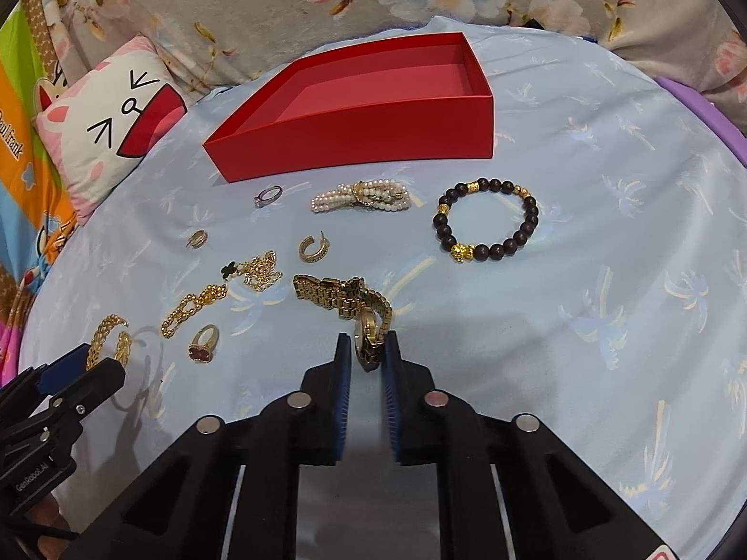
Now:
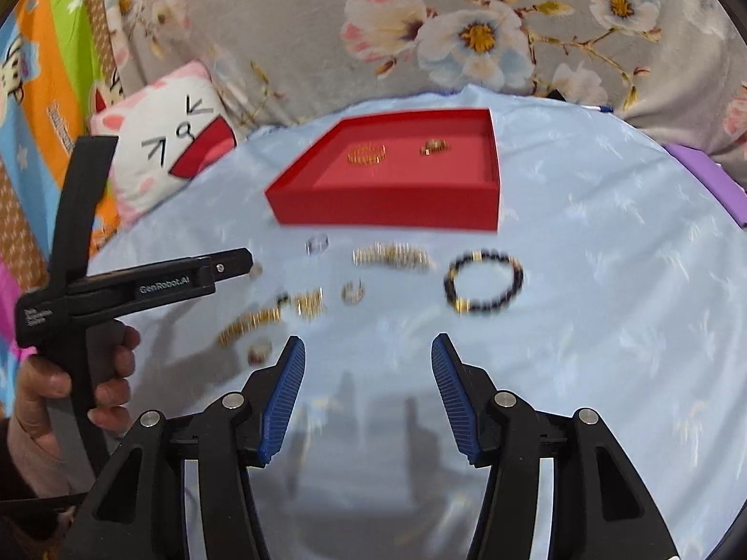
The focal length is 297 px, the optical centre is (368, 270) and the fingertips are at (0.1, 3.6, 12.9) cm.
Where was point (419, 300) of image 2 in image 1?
[402, 247]
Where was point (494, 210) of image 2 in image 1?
[487, 128]
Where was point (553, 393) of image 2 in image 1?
[601, 361]
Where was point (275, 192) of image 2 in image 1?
[215, 143]
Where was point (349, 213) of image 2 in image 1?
[303, 153]
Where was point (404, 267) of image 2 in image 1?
[378, 207]
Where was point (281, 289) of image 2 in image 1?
[227, 258]
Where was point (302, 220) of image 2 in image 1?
[252, 172]
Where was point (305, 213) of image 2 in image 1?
[252, 161]
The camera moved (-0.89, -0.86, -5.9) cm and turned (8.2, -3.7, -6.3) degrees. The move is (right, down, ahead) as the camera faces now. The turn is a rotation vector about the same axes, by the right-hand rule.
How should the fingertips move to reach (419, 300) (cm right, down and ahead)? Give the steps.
Match in image 1: (402, 247)
Lens distortion: small
With the camera's turn undone = (402, 247) rotated by (-8.2, 3.7, 6.3) degrees = (422, 294)
Disparity in y = 294 - 300 = -6 px, too small to triangulate
Estimated depth ≈ 21.7 cm
Right of the camera = (x - centre x) · depth / focal length = (419 - 368) · 21.7 / 297 = 3.7 cm
Down from the camera = (y - centre y) · depth / focal length = (300 - 270) · 21.7 / 297 = 2.2 cm
Offset = (right, down, depth) - fingertips = (3.7, 2.2, 21.7) - (0.1, 3.6, 12.9) = (3.6, -1.4, 8.8) cm
Between the fingers? no
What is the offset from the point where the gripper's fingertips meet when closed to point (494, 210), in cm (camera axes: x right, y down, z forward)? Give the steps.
Match in image 1: (487, 128)
Lens distortion: too large to triangulate
Estimated depth ≈ 23.4 cm
Right of the camera ≈ 10.8 cm
Down from the camera ≈ -5.1 cm
Offset = (right, down, depth) - fingertips = (10.8, -5.1, 23.4) - (0.1, 3.6, 12.9) = (10.7, -8.7, 10.5) cm
Between the fingers? no
